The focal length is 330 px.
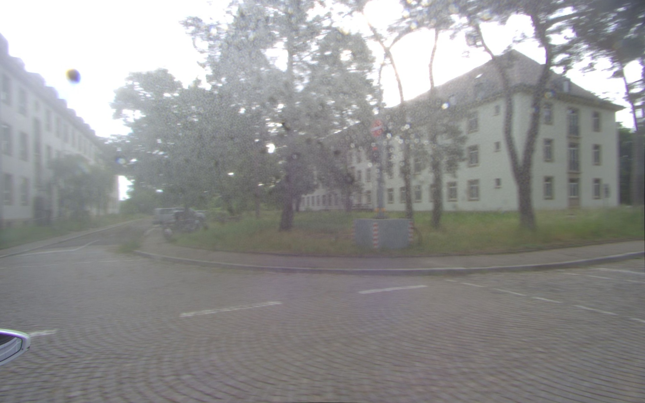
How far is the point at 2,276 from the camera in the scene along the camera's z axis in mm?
7907

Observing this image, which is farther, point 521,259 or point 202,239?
point 202,239

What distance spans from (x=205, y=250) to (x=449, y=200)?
32.6m

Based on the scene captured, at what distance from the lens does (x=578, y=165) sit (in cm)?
3426

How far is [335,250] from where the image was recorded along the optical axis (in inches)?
409

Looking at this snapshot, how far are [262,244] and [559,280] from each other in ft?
28.2

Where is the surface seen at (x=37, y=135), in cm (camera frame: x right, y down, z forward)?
(-2496, -604, 2882)

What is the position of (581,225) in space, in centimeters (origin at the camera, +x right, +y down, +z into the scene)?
(1020, 68, 1303)

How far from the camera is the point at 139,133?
23531 mm

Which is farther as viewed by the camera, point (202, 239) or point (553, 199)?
point (553, 199)

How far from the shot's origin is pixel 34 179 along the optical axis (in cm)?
2798

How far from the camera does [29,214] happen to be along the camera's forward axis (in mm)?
27040

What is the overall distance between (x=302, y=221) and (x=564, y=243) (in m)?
13.7

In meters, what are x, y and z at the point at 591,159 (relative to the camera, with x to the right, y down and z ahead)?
(28.54, -4.93, 35.03)

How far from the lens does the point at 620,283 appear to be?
21.4ft

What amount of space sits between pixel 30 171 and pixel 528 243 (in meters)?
35.3

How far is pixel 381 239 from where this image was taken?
1015 centimetres

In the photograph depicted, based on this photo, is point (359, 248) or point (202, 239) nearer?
point (359, 248)

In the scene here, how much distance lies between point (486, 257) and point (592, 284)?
3269 millimetres

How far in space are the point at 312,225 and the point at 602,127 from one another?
3684cm

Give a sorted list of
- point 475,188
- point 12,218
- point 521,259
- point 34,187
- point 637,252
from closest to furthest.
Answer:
point 521,259
point 637,252
point 12,218
point 34,187
point 475,188

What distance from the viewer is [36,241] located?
697 inches

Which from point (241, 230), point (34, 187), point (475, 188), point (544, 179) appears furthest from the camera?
point (475, 188)
